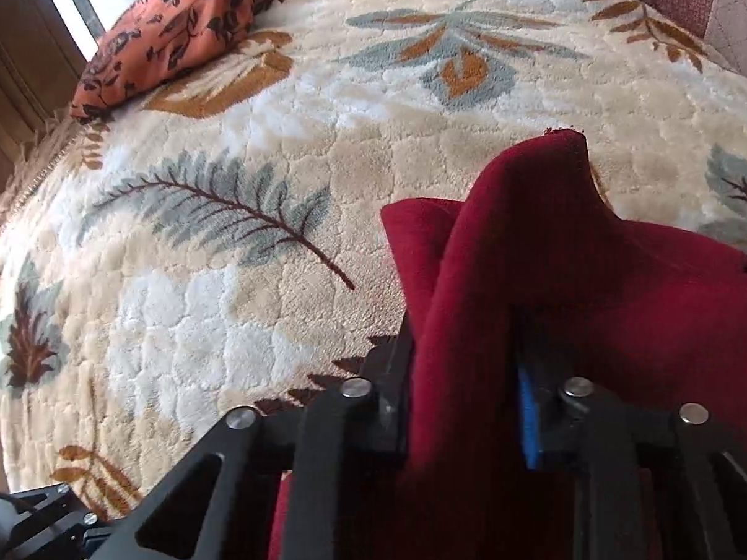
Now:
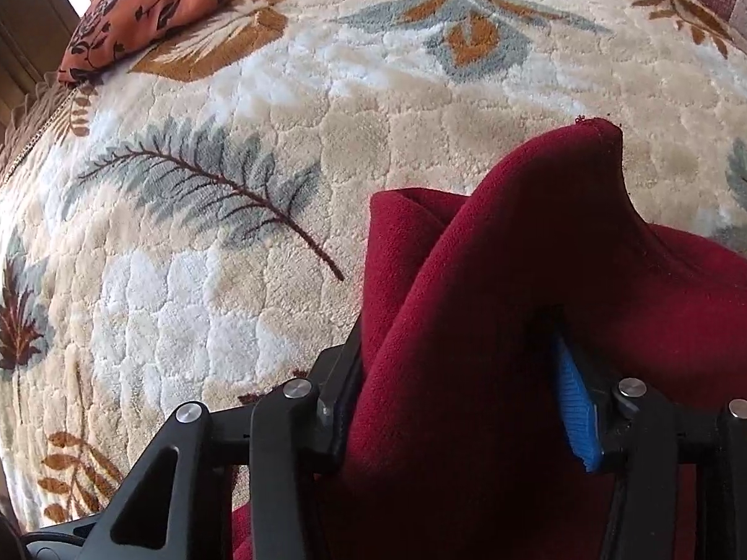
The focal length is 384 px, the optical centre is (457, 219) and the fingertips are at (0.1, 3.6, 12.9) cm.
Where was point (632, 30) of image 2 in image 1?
[610, 54]
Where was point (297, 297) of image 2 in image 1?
[311, 307]
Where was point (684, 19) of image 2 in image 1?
[660, 40]
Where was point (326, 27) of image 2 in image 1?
[329, 67]
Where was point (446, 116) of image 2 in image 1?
[443, 141]
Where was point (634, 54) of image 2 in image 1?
[613, 76]
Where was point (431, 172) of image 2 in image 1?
[431, 190]
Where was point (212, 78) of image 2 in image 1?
[223, 115]
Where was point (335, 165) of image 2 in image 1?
[343, 188]
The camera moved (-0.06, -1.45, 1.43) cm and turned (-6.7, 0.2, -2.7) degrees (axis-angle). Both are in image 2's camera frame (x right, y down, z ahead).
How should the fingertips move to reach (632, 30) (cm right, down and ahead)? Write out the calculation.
Match in image 1: (610, 54)
Lens distortion: too large to triangulate
Depth by eye ≈ 20.3 cm
Right of the camera ≈ 11.1 cm
Down from the camera ≈ -12.0 cm
From the fingertips = (right, down, depth) - fingertips = (11.1, -12.0, 20.3) - (0.1, 3.6, 12.9) = (11.0, -15.6, 7.4) cm
Between the fingers? no
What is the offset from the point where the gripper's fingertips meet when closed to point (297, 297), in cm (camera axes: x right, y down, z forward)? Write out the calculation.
Match in image 1: (311, 307)
Lens distortion: small
Corrected for the turn = (311, 307) rotated by (6.7, -0.2, 2.7) degrees = (309, 254)
Shift in y = 254 - 297 = -43 px
Pixels from centre = 254 - 219 = 35 px
Depth = (focal length × move down - pixels from centre × move ahead) / shift = (384 × (-1.45) - 35 × 1.43) / (-43) = (-556.8 - 50.05) / (-43) = -606.85 / (-43) = 14.1 cm
Right of the camera ≈ -6.4 cm
Down from the camera ≈ 3.1 cm
From the fingertips = (right, down, depth) - fingertips = (-6.4, 3.1, 14.1) - (0.1, 3.6, 12.9) = (-6.5, -0.5, 1.2) cm
Between the fingers? no
